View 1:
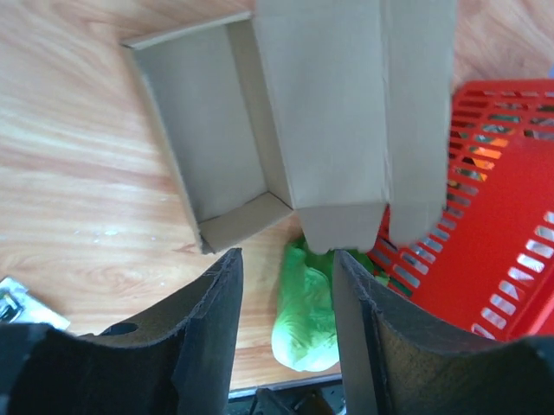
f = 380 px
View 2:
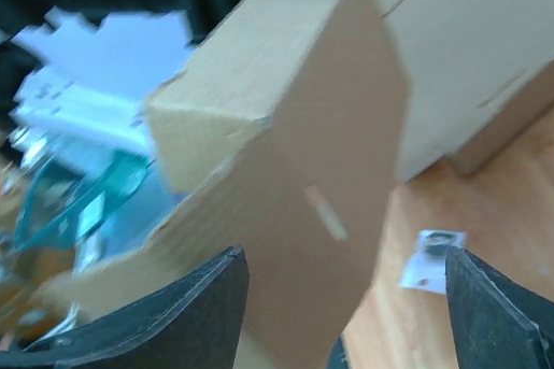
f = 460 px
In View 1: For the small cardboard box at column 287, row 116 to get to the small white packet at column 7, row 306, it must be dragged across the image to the left.
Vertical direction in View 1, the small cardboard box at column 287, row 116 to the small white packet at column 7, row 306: down.
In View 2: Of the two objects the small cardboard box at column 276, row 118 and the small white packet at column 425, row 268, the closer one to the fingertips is the small cardboard box.
